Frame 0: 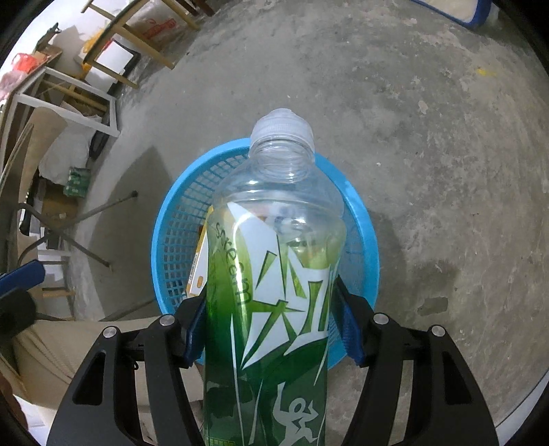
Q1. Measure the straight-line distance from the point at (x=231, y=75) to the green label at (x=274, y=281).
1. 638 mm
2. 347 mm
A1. 1

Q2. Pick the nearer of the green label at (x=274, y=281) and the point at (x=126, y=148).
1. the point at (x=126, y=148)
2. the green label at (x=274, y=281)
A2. 2

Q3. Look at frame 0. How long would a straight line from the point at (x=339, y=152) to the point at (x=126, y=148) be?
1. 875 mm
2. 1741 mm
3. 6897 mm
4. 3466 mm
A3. 1

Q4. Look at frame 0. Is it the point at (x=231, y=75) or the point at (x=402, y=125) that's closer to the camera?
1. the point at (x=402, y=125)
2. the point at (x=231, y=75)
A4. 1

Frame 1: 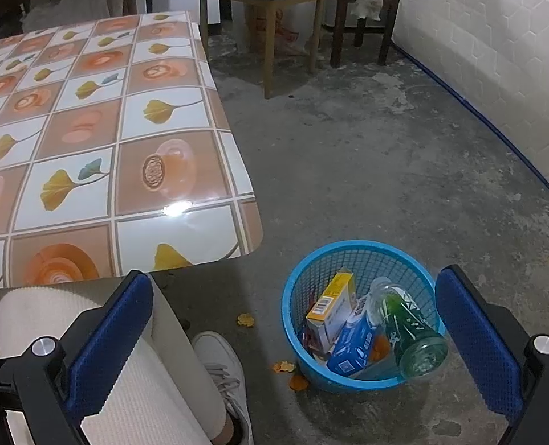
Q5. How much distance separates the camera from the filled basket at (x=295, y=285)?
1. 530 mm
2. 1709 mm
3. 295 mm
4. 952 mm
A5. 1

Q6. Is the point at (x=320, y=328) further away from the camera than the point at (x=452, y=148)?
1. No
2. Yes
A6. 1

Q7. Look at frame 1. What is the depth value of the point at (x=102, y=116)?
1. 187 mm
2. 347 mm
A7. 2

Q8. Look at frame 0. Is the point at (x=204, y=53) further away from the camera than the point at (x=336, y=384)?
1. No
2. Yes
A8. 2

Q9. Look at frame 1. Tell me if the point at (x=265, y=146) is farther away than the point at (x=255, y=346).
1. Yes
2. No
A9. 1

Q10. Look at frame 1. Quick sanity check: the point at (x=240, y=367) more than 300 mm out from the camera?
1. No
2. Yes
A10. 2

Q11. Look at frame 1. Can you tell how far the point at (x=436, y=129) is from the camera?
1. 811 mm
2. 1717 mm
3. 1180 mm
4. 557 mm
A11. 3

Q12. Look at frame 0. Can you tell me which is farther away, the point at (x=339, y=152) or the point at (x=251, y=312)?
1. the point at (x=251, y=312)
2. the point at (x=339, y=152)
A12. 2

